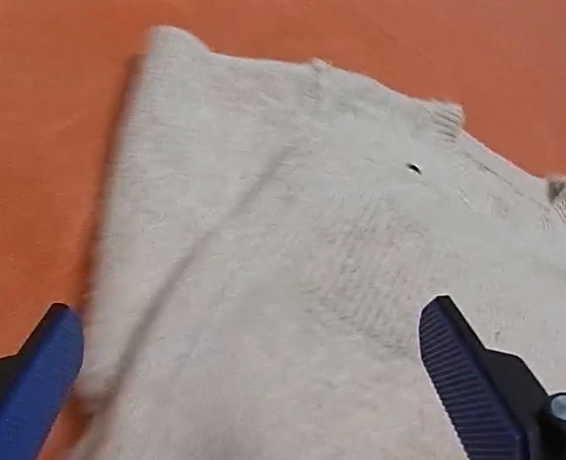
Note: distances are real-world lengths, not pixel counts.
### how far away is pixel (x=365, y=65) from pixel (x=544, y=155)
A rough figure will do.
About 22 cm apart.

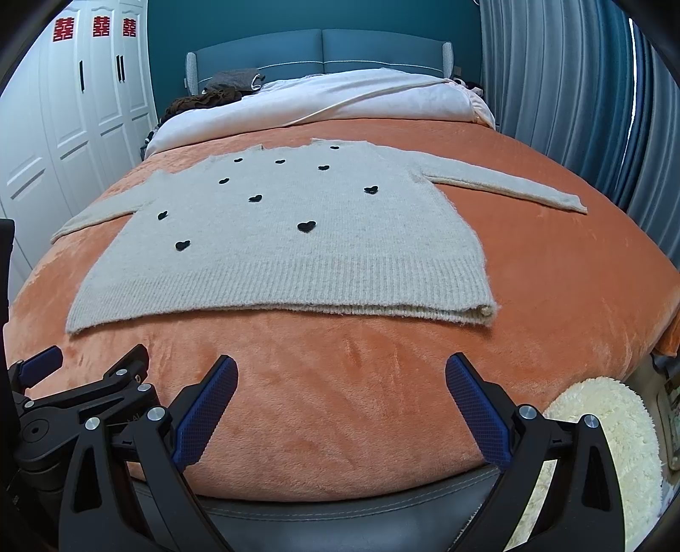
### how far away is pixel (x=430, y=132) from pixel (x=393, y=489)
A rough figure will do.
About 97 cm apart.

